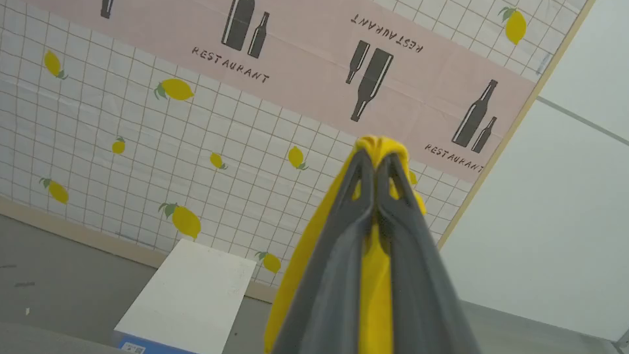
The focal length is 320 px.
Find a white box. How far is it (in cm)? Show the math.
Location: (173, 326)
Endpoints: (144, 288), (233, 322)
Size in pixels = √((233 − 144)² + (322 − 288)²) = 95 px
True size ≈ 21.9 cm
Distance from the camera = focal length × true size ÷ size in pixels = 320 × 21.9 ÷ 95 = 73.8 cm
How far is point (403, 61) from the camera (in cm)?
75.6
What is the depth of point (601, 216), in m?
1.171
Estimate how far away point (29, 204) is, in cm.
84.1
